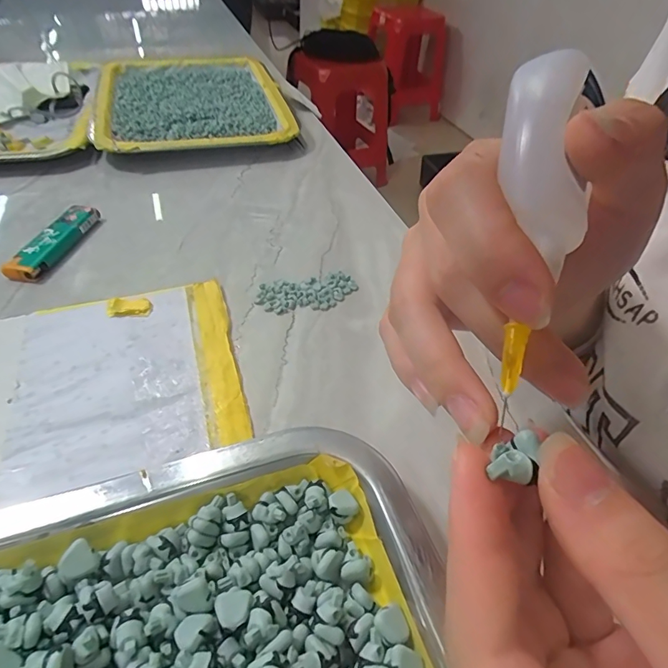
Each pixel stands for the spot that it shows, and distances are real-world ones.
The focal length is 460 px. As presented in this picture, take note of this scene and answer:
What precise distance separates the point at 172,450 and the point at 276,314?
0.104m

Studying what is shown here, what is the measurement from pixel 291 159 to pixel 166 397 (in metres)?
0.290

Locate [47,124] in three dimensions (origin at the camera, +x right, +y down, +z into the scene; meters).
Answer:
(-0.299, -0.219, 0.469)

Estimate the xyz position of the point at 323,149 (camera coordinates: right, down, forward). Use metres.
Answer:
(-0.011, -0.184, 0.454)

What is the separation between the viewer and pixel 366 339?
0.883ft

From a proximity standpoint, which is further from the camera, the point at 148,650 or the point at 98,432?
the point at 98,432

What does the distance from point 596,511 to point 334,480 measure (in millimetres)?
116

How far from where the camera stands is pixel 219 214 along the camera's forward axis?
36.2cm

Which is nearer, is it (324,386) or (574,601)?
(574,601)

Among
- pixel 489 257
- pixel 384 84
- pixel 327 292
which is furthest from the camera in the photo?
pixel 384 84

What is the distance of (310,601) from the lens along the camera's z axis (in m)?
0.162

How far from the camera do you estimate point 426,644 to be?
153 mm

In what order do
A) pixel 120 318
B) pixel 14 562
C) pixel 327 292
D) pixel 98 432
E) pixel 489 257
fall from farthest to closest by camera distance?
pixel 327 292
pixel 120 318
pixel 98 432
pixel 14 562
pixel 489 257

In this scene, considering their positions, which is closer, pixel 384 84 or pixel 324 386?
pixel 324 386

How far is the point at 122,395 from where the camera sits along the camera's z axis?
0.745ft

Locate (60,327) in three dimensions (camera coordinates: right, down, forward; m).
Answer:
(-0.156, -0.004, 0.258)

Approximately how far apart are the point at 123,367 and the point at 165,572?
113mm

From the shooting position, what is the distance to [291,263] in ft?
1.040

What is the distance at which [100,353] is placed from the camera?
247 millimetres

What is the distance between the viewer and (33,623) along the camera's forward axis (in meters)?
0.147

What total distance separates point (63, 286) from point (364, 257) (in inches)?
7.89

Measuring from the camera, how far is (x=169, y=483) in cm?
18.3

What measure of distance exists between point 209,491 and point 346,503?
0.055 m
